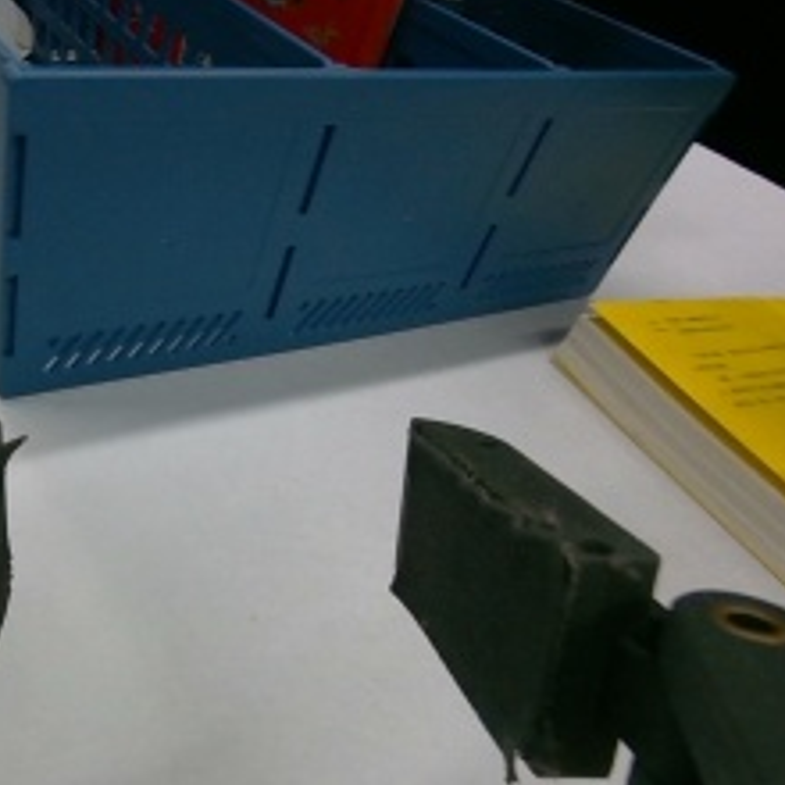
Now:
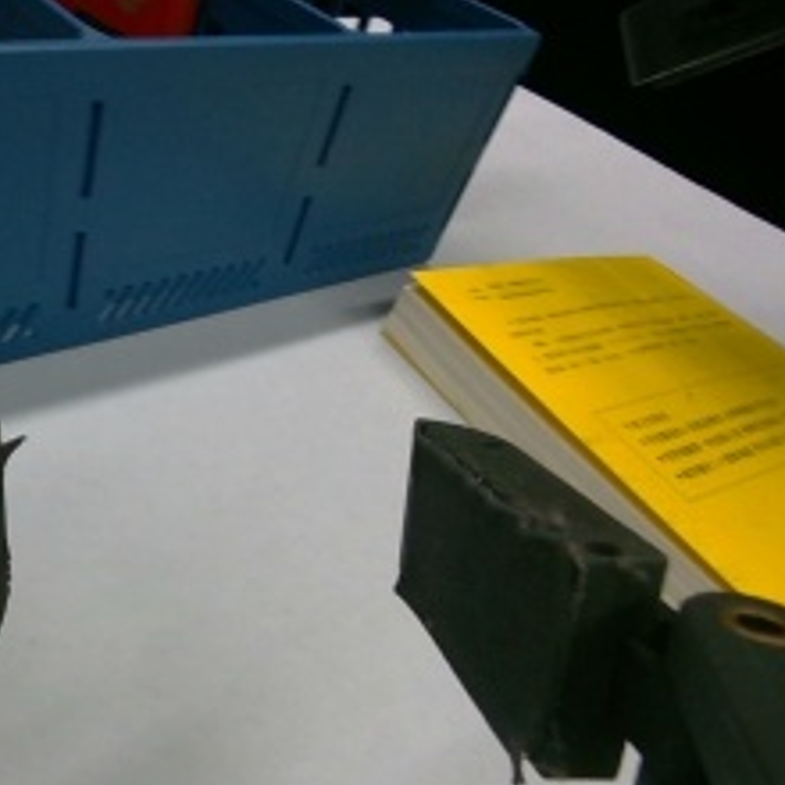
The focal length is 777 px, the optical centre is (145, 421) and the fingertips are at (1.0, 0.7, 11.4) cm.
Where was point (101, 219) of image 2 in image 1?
[311, 235]
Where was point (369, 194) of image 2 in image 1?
[550, 225]
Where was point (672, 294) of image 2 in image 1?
out of view
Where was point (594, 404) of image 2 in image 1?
out of view
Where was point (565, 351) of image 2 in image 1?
[752, 387]
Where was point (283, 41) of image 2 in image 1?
[500, 75]
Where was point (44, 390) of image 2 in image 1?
[238, 393]
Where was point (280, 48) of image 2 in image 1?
[496, 81]
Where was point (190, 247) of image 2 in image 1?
[382, 267]
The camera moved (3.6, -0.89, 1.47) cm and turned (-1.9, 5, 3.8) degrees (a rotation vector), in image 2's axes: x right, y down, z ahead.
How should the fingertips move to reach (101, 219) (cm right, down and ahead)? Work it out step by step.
In image 1: (311, 235)
Lens distortion: small
Corrected for the turn = (311, 235) rotated by (1.9, -5, -3.8) degrees = (229, 202)
Shift in x = 229 - 101 = 128 px
Pixels from centre = 229 - 145 = 84 px
Depth = (focal length * move right - pixels from centre * move ahead) / shift = (777 * 3.6 - 84 * 1.47) / 128 = (2797.2 - 123.48) / 128 = 2673.72 / 128 = 20.9 cm
Right of the camera = (x - centre x) * depth / focal length = (101 - 145) * 20.9 / 777 = -1.2 cm
Down from the camera = (y - centre y) * depth / focal length = (219 - 421) * 20.9 / 777 = -5.4 cm
From the fingertips = (right, down, depth) - fingertips = (-1.2, -5.4, 20.9) - (1.0, 0.7, 11.4) = (-2.2, -6.1, 9.5) cm
Between the fingers? no
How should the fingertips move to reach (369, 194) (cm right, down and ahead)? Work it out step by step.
In image 1: (550, 225)
Lens distortion: small
Corrected for the turn = (550, 225) rotated by (1.9, -5, -3.8) degrees = (457, 182)
Shift in x = 457 - 369 = 88 px
Pixels from centre = 457 - 145 = 312 px
Depth = (focal length * move right - pixels from centre * move ahead) / shift = (777 * 3.6 - 312 * 1.47) / 88 = (2797.2 - 458.64) / 88 = 2338.56 / 88 = 26.6 cm
Right of the camera = (x - centre x) * depth / focal length = (369 - 145) * 26.6 / 777 = 7.7 cm
Down from the camera = (y - centre y) * depth / focal length = (194 - 421) * 26.6 / 777 = -7.8 cm
From the fingertips = (right, down, depth) - fingertips = (7.7, -7.8, 26.6) - (1.0, 0.7, 11.4) = (6.7, -8.5, 15.2) cm
Between the fingers? no
